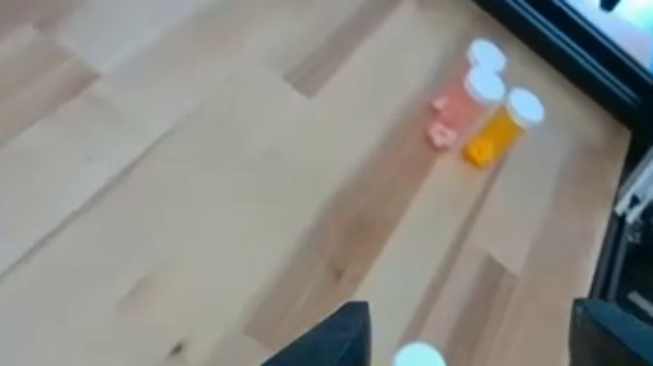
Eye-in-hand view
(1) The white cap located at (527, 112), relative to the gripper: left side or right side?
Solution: Right
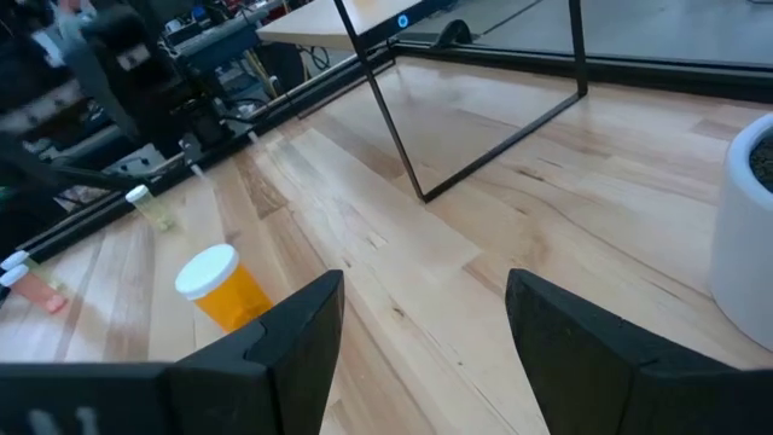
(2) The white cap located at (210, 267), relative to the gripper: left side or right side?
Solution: Left
